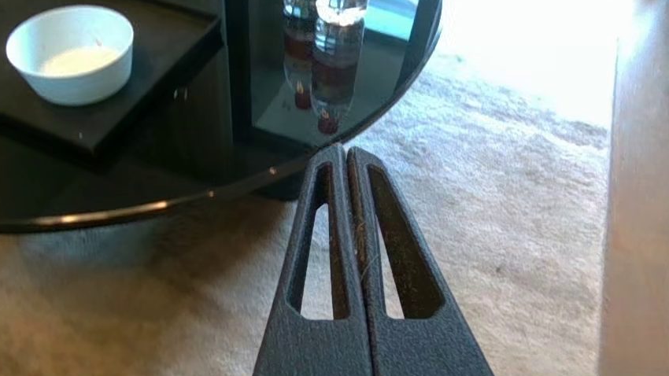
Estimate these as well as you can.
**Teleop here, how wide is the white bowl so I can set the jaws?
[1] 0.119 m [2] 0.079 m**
[1] 0.119 m

